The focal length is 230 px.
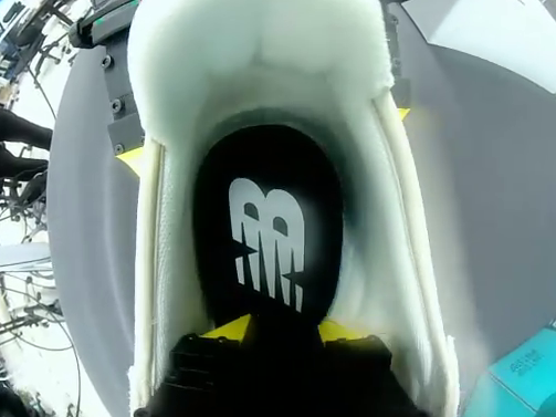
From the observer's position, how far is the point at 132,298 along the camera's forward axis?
136 mm

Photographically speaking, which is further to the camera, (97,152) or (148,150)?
(97,152)

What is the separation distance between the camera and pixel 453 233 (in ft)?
0.40

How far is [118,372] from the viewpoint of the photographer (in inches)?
5.29

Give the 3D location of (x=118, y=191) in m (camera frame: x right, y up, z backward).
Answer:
(-0.116, 0.015, -0.142)

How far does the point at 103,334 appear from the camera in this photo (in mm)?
137

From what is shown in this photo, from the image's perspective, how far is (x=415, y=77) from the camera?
0.430ft

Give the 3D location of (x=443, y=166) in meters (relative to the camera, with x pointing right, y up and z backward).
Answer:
(0.110, 0.031, -0.126)

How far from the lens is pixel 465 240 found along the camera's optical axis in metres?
0.12

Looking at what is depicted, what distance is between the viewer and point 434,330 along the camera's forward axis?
0.176 feet

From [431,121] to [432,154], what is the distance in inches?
1.00

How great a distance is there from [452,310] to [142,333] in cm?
18.1

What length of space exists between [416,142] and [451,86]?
73mm

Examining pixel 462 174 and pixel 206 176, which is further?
pixel 462 174

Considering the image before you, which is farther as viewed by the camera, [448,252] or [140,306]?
[448,252]

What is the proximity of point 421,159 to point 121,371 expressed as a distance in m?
0.29

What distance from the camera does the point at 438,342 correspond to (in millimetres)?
52
